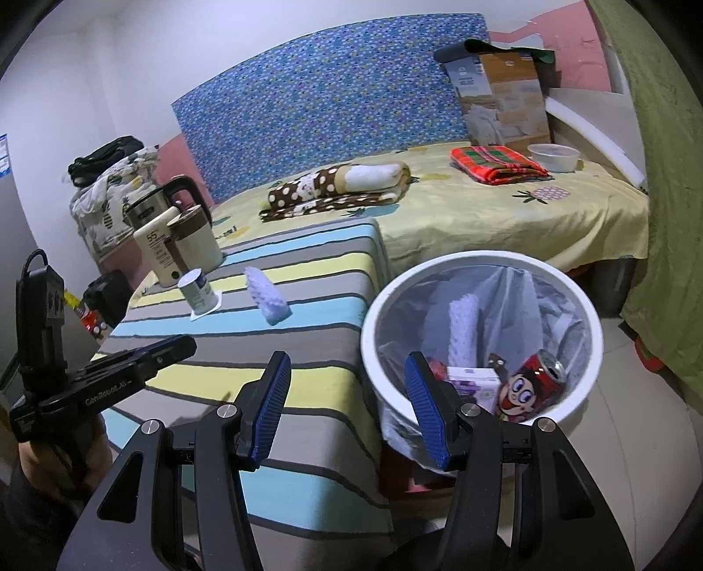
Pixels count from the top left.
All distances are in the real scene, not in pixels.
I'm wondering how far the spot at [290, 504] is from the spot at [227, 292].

approximately 35.4 centimetres

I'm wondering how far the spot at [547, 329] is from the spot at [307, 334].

approximately 28.2 centimetres

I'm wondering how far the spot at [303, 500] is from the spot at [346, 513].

approximately 5.5 centimetres

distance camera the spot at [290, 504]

approximately 14.5 centimetres

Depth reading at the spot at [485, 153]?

approximately 80.8 centimetres

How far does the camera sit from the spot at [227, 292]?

approximately 42.5 centimetres

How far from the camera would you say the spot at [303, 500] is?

approximately 14.6 centimetres

